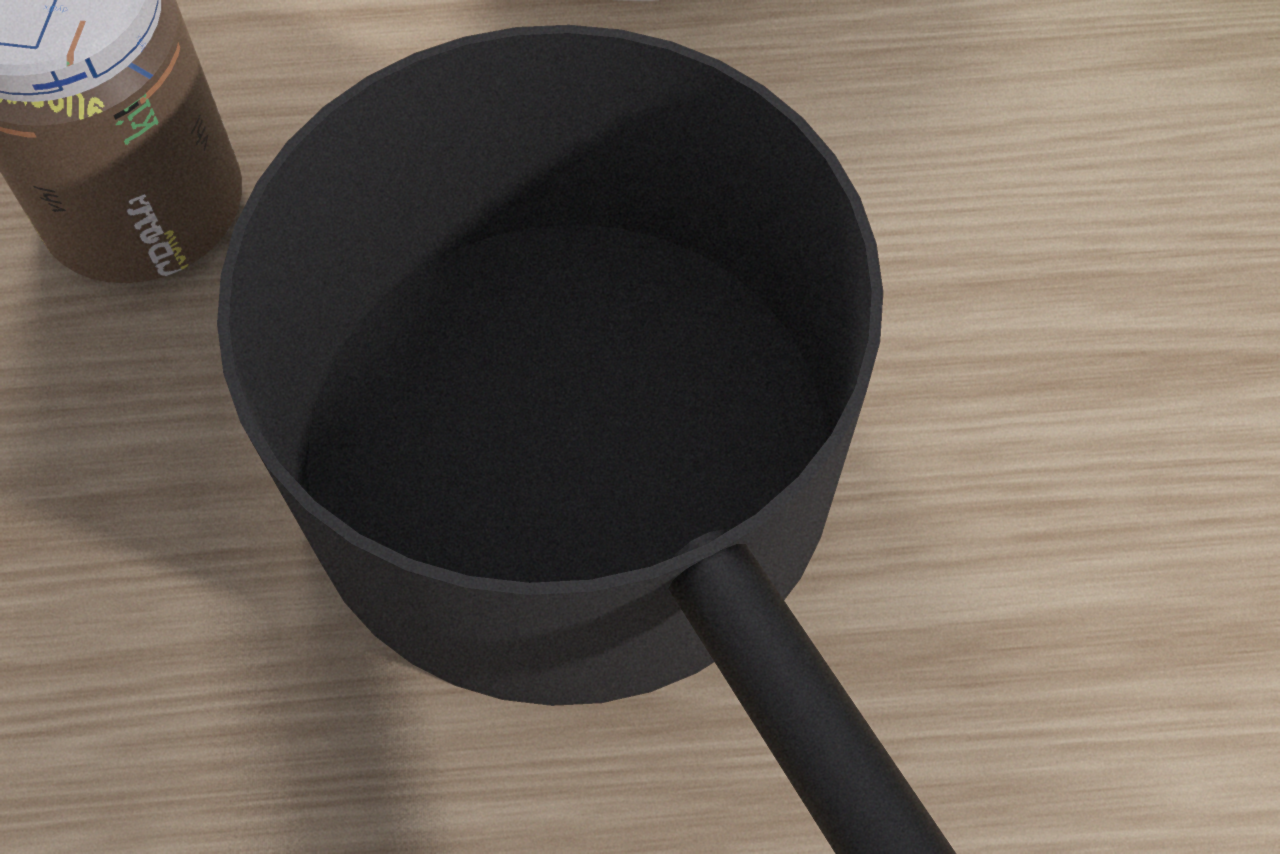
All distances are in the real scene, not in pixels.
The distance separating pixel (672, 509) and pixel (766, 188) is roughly ten centimetres.
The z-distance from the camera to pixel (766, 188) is forty-seven centimetres.
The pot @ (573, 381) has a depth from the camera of fifty centimetres.
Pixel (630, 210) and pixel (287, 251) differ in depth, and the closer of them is pixel (287, 251).
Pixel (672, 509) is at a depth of forty-eight centimetres.
